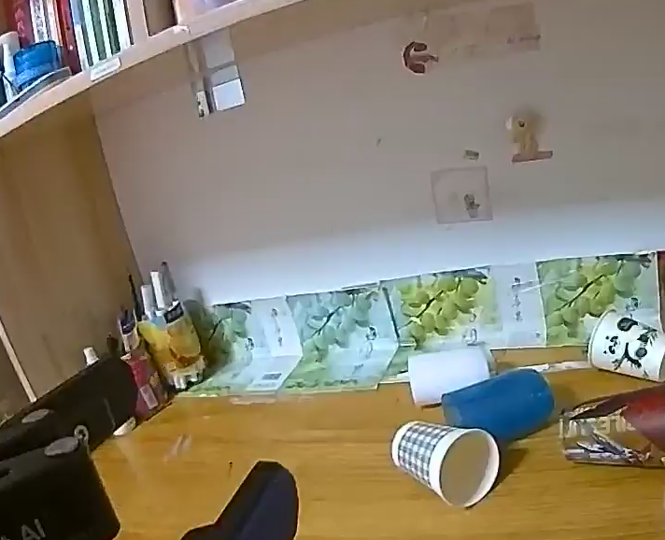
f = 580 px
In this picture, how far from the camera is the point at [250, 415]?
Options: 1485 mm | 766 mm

766 mm

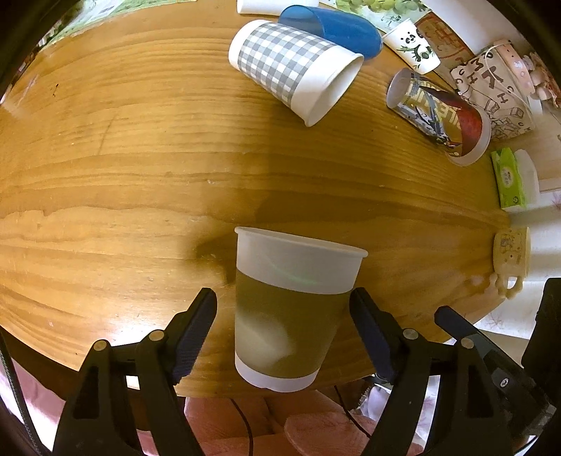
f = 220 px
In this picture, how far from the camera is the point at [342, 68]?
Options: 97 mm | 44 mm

97 mm

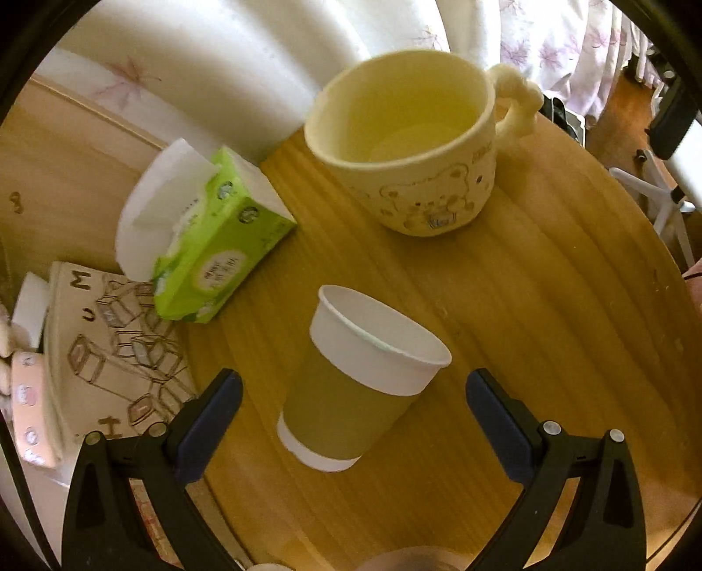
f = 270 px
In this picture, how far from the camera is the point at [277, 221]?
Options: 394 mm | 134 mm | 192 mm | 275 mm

192 mm

